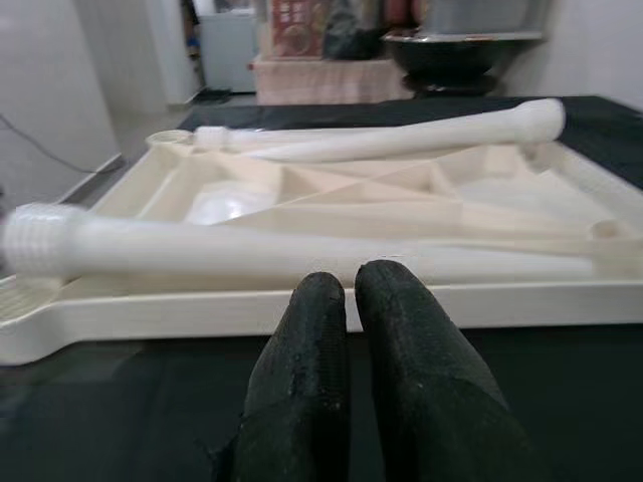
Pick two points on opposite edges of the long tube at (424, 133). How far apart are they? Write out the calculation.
True size ≈ 35.0 cm
Edge pixels: (247, 153), (565, 118)
Size in pixels = √((565 − 247)² + (153 − 118)²) = 320 px
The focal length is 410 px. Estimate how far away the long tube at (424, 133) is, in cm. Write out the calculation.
Depth = focal length × true size ÷ size in pixels = 410 × 35.0 ÷ 320 = 44.8 cm
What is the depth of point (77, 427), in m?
0.213
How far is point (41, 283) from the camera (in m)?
0.249
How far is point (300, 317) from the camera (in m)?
0.077
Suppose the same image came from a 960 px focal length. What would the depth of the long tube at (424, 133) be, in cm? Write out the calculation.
Depth = focal length × true size ÷ size in pixels = 960 × 35.0 ÷ 320 = 105.0 cm
